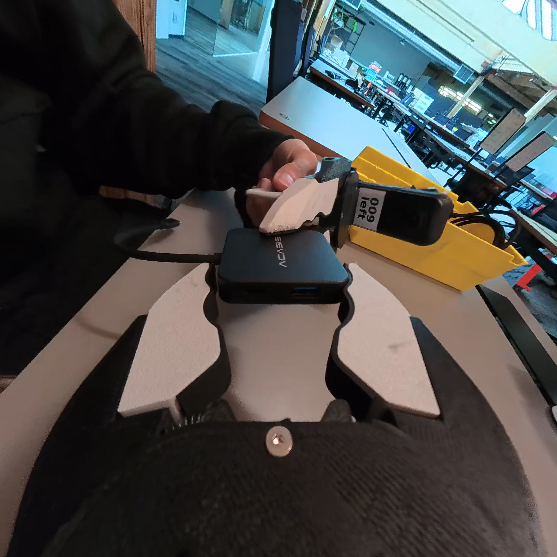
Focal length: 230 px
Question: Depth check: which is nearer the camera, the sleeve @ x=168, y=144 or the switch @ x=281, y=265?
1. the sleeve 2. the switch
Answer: 2

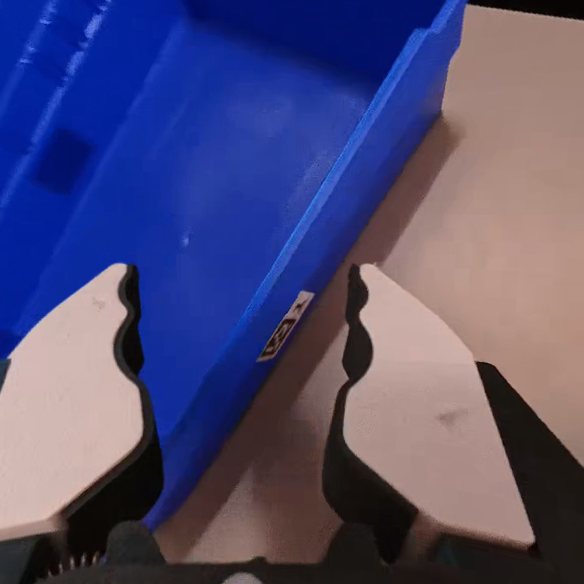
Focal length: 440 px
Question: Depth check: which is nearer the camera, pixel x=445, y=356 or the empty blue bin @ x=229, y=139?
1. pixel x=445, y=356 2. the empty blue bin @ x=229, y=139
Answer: 1

